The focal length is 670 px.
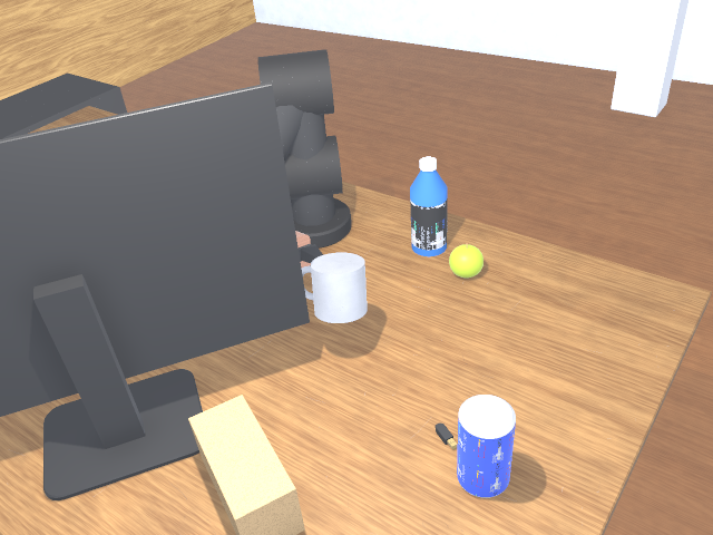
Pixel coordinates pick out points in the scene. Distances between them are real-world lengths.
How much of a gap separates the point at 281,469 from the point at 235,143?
0.38m

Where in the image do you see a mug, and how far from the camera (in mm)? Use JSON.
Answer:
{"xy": [338, 287], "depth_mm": 938}

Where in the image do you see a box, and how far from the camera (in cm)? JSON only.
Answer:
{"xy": [246, 470], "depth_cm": 78.4}

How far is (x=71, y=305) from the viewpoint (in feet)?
2.56

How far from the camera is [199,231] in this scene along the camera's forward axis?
816 millimetres

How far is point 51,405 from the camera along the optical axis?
39.70 inches

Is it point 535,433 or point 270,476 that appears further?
point 535,433

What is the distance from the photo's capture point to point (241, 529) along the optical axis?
0.75 m

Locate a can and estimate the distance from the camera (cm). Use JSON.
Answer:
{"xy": [485, 445], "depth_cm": 76.3}

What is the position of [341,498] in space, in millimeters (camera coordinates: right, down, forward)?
(-19, 291, 843)

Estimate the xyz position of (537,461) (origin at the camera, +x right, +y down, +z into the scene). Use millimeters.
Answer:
(234, 251, 864)

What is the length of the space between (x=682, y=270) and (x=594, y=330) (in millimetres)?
1275

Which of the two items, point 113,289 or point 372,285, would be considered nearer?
point 113,289

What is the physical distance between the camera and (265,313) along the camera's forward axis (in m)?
0.92

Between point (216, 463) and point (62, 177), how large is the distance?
37.0 cm

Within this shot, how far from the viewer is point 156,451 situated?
91.1 centimetres

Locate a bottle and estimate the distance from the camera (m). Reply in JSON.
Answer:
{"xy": [428, 211], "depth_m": 1.174}

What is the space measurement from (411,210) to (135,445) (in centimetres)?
60.1

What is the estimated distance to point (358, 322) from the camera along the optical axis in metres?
1.10

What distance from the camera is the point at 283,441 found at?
0.92 metres
